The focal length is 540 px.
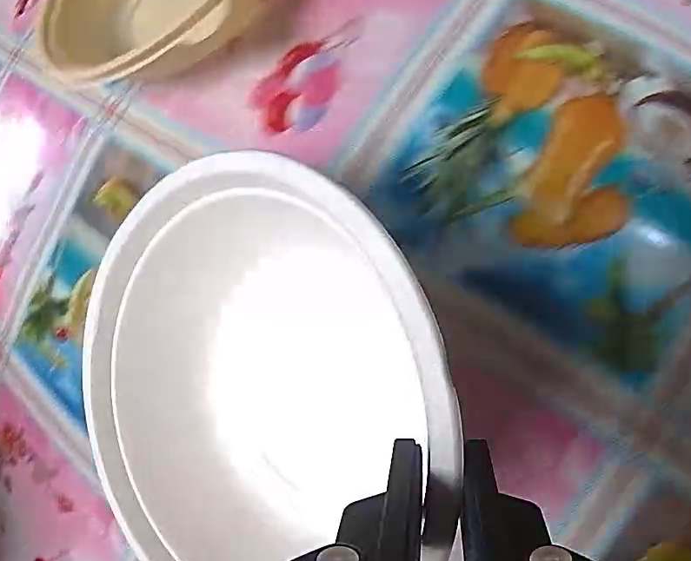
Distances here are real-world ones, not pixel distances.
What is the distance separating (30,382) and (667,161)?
324 millimetres

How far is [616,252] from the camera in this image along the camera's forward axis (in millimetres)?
176

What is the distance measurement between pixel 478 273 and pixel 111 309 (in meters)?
0.14

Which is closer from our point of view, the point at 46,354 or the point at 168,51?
the point at 168,51

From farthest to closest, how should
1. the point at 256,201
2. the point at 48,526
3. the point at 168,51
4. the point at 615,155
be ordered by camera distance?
1. the point at 48,526
2. the point at 168,51
3. the point at 615,155
4. the point at 256,201

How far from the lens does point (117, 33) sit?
27.0cm

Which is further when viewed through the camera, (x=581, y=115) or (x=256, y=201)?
(x=581, y=115)

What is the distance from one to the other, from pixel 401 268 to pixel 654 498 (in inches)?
5.10

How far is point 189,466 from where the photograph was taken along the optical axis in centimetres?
19.4

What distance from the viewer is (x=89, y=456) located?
0.769 ft

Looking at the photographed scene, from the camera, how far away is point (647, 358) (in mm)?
167

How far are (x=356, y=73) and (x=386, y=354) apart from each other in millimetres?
129

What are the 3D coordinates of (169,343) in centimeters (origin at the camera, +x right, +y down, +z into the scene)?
(-6.8, 2.3, 19.6)

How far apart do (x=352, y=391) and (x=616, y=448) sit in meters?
0.10

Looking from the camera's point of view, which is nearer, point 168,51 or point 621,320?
point 621,320

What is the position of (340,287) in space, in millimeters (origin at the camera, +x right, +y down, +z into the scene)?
(-2, 2, 159)

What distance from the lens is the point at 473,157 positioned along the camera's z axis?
19.8 cm

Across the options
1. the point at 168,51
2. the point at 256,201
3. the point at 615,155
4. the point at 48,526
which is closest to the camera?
the point at 256,201

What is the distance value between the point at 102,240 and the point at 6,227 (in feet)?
0.31

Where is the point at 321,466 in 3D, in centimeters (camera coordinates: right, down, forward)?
(-1.0, 6.4, 17.8)

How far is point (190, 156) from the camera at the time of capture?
0.783 feet

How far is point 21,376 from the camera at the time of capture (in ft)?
0.85

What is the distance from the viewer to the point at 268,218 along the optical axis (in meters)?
0.16
